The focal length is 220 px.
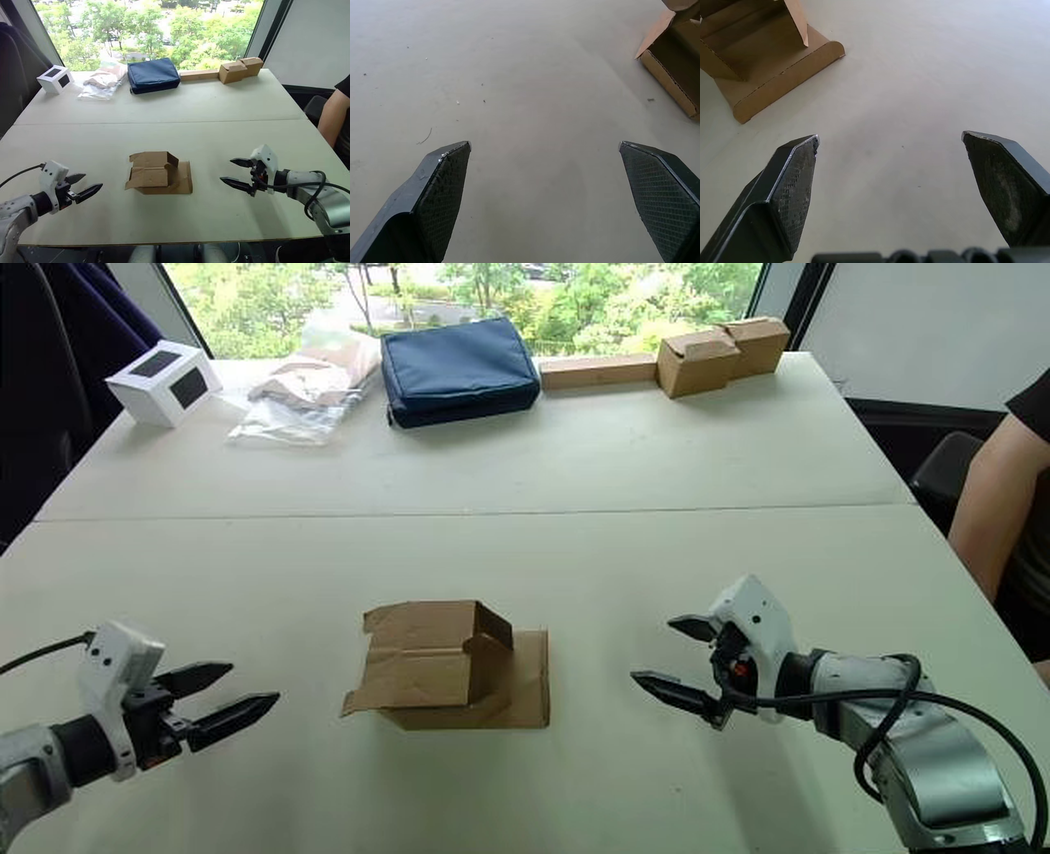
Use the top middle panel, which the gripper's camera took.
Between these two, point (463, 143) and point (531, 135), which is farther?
point (531, 135)

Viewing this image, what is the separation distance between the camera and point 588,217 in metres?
0.11

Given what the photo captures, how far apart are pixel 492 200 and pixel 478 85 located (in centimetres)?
7.9

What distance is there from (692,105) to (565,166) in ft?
0.37

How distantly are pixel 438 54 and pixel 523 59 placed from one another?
0.06 meters

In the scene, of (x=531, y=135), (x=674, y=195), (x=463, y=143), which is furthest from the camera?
(x=531, y=135)

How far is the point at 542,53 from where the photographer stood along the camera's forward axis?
0.17 m

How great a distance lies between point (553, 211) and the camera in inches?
4.34

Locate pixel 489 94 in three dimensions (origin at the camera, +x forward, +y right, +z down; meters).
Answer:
(0.145, -0.023, -0.024)

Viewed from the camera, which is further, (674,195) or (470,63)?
(470,63)

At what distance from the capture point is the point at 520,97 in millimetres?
148

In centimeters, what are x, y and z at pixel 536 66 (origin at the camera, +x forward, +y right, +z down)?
(16.4, 0.9, -4.9)

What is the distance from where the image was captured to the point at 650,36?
0.18m

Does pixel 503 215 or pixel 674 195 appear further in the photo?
pixel 503 215

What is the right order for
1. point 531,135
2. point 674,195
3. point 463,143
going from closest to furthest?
point 674,195, point 463,143, point 531,135

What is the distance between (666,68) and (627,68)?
0.097ft

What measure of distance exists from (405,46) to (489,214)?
0.13 metres

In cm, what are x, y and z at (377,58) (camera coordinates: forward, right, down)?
(14.4, -9.9, -4.9)

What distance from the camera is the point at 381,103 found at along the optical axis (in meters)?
0.13

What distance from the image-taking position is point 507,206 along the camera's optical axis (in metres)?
0.10

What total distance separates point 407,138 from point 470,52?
3.03 inches

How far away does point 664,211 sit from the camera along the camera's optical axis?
0.07 metres

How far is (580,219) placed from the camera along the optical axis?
0.359 ft
